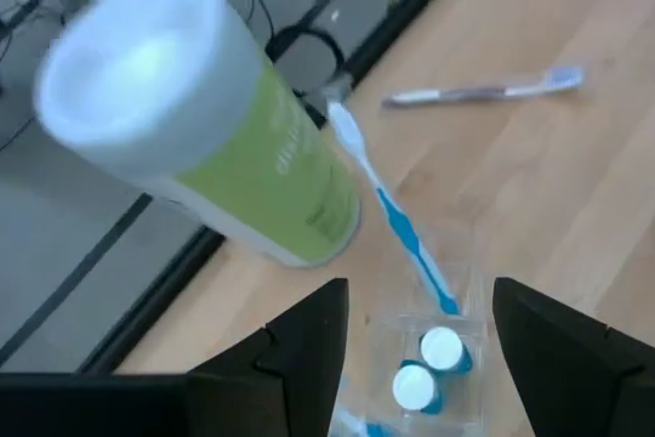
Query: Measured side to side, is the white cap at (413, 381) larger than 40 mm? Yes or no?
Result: no
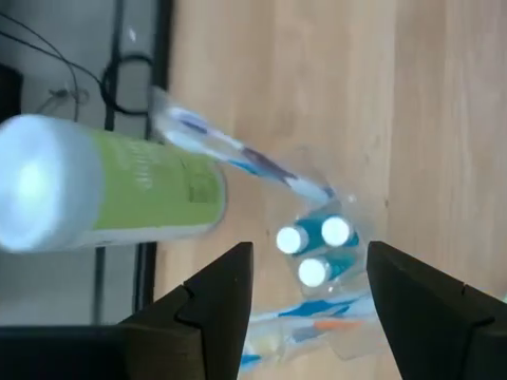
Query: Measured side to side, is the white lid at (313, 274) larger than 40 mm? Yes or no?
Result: no
